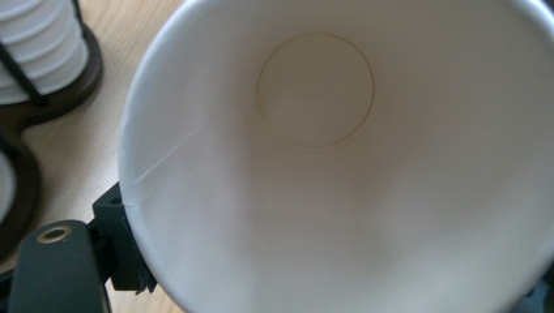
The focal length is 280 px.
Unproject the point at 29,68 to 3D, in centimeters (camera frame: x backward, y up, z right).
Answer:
(-16.0, 5.0, -14.0)

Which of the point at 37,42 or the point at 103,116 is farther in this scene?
the point at 103,116

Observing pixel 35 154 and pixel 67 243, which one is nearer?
pixel 67 243

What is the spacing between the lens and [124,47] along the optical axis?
230mm

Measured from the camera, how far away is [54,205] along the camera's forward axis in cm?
16.6

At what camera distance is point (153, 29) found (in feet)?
0.814

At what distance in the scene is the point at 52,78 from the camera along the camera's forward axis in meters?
0.175

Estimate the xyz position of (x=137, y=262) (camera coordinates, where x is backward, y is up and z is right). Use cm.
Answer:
(-6.5, -2.5, -3.2)

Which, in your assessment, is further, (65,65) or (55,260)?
(65,65)

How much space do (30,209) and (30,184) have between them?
0.047 feet

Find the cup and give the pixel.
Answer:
(327, 162)

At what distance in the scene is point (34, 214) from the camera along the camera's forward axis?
0.526 ft

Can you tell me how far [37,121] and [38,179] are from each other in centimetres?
4.0

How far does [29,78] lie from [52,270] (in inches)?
6.49

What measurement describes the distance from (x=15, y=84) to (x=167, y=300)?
152mm

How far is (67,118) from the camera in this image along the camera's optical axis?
7.50 inches

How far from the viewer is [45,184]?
16.9 centimetres

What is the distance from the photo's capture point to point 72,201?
0.556ft
